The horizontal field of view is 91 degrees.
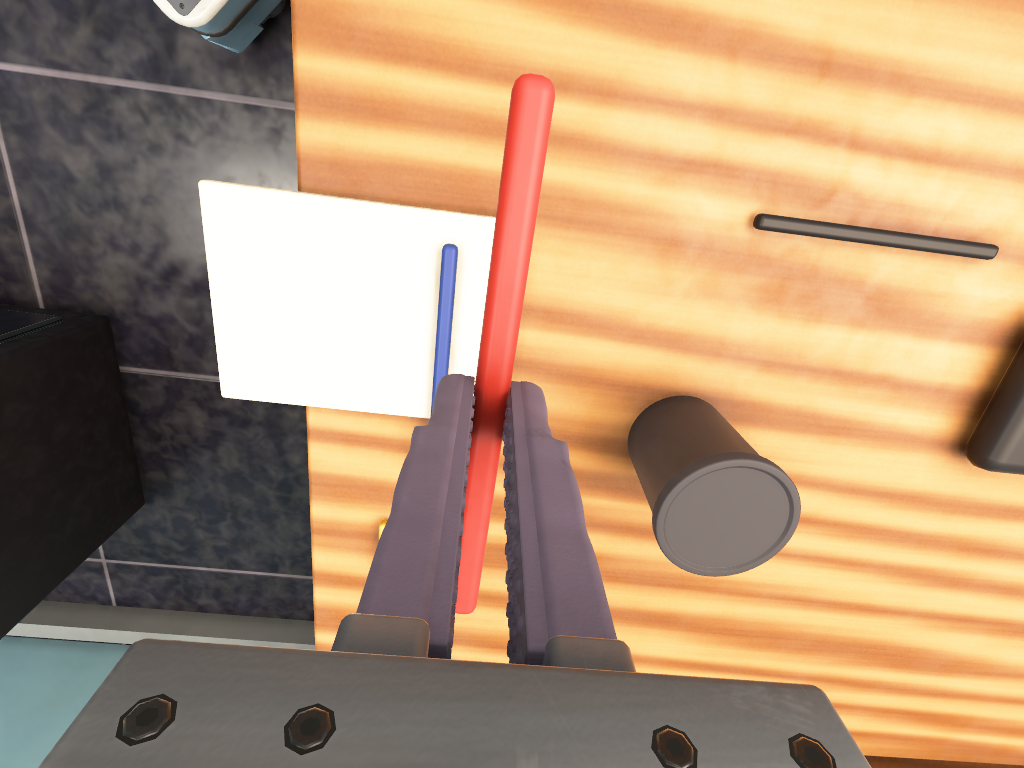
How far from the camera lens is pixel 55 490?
40.87 inches

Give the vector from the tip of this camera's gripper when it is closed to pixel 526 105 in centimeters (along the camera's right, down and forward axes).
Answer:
(1.1, -7.4, -4.3)

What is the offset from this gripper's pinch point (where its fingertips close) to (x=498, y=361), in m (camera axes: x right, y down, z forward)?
(0.003, -0.012, -0.017)

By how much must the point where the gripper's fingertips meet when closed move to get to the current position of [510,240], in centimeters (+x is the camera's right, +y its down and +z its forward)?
(0.7, -4.5, -3.1)

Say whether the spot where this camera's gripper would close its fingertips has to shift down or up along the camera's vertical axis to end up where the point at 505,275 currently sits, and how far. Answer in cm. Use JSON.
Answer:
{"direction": "up", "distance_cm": 3.6}

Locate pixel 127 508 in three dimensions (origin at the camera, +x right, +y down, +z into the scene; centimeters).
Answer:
(-96.2, 31.1, 126.5)

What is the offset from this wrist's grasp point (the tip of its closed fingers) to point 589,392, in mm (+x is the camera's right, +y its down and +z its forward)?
(71, 1, 244)

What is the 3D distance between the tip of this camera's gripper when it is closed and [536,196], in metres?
0.066

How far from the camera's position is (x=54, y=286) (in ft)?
3.654

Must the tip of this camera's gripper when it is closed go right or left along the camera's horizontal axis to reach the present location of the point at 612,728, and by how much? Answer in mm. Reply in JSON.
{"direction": "right", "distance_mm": 18}

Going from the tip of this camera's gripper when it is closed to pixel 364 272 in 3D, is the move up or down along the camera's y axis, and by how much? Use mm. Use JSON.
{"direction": "up", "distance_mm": 85}

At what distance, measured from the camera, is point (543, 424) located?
139mm

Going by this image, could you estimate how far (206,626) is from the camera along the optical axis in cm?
145.6

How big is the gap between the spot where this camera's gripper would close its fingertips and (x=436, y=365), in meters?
0.215

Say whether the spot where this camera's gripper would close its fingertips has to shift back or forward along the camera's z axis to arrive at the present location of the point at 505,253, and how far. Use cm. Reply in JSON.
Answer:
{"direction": "back", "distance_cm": 2.9}

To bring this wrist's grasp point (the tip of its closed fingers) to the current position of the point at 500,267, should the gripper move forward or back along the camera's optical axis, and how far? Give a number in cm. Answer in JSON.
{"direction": "back", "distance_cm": 2.8}

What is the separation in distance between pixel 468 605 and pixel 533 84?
0.559ft

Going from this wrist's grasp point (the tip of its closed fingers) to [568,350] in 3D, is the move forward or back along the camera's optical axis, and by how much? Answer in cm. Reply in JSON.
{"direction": "forward", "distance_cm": 22.9}
